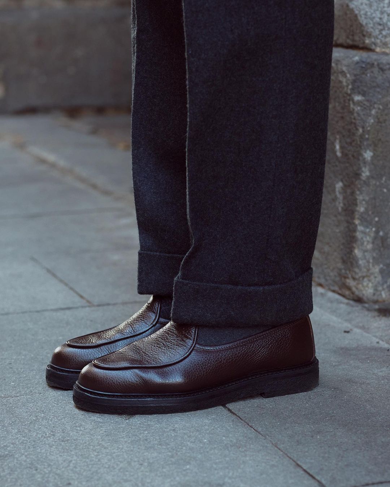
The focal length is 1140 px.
**The cuffed trouser hem at (242, 303) is how far from the camera? No need to be exact. Say it as you would aloud.**
one hundred thirty-six centimetres

**the depth at the brown leather loafer at (198, 371)? No need to be exact. Say it as you would aloud.**
one hundred thirty-six centimetres

**Work out which of point (26, 323) and point (214, 20) is closer to the camera.**
point (214, 20)

**Checking: how far is the black rubber sole at (202, 397) from my camera right now? No need to be exact. Say it as you would aloud.**
one hundred thirty-six centimetres

